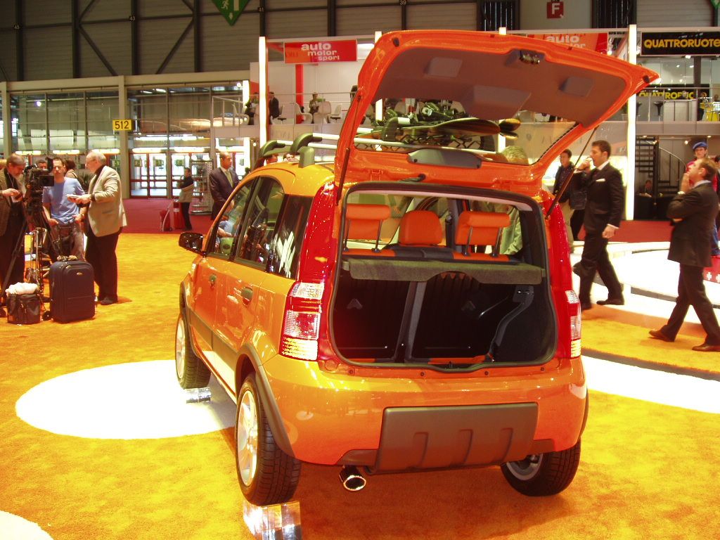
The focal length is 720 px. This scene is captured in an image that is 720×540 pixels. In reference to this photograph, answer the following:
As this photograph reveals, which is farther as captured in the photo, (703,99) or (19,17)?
(19,17)

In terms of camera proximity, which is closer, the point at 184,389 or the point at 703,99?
the point at 184,389

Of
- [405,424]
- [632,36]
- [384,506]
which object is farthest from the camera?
[632,36]

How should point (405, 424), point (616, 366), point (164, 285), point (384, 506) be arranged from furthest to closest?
1. point (164, 285)
2. point (616, 366)
3. point (384, 506)
4. point (405, 424)

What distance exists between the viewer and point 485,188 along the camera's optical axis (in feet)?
9.77

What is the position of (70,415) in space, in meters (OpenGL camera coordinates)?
(-1.73, -0.87, -4.27)

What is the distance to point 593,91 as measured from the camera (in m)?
2.96

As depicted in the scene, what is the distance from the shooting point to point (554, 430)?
2.82 m

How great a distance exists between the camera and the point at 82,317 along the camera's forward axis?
717cm

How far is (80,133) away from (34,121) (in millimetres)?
2405

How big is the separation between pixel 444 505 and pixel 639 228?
18000mm

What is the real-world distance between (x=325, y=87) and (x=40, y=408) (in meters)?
18.1

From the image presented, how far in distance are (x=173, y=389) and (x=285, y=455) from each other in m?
2.22

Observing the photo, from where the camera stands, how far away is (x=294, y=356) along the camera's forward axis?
2.67m

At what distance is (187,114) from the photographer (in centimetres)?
3334

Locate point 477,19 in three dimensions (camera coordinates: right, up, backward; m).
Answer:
(4.82, 10.26, -29.28)

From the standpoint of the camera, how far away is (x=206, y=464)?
352 centimetres

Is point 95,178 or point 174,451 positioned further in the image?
point 95,178

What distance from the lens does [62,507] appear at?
119 inches

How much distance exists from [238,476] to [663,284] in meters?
7.98

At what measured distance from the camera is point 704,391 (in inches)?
194

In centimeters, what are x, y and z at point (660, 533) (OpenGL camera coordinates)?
(121, -106, -287)

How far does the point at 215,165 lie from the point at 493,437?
21541mm
